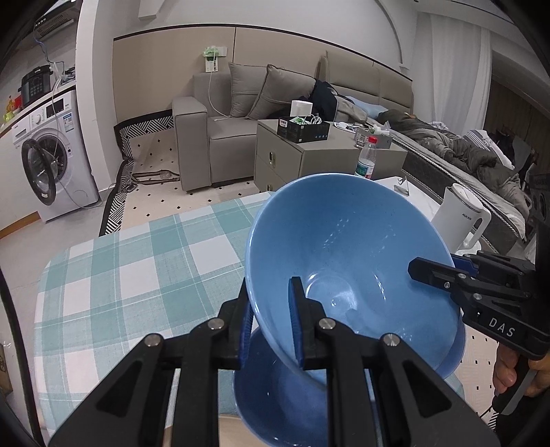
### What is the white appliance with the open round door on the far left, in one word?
Washer

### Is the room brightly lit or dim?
The room is brightly lit and easy to see.

### Pick the farther one: point <141, 78> or point <295, 199>. Reply in plain English.
Seen from the camera, of point <141, 78> and point <295, 199> the further one is point <141, 78>.

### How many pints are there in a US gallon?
Eight pints

### Say which is nearer to the lens: point <364, 80> or point <172, 161>. Reply in plain English.
Out of point <364, 80> and point <172, 161>, closest to the camera is point <172, 161>.

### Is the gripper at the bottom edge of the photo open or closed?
It is open

### Which one is closer to the lens, the large blue bowl near <350, 248> or point <168, 285>, in this image? Reply in plain English.
Comparing the large blue bowl near <350, 248> and point <168, 285>, the smaller distance from the camera belongs to the large blue bowl near <350, 248>.

### For this photo, is the teal checked cloth near <120, 275> or the grey cabinet near <309, 154> closer to the camera? Reply in plain English.
The nearer to the camera, of the teal checked cloth near <120, 275> and the grey cabinet near <309, 154>, is the teal checked cloth.

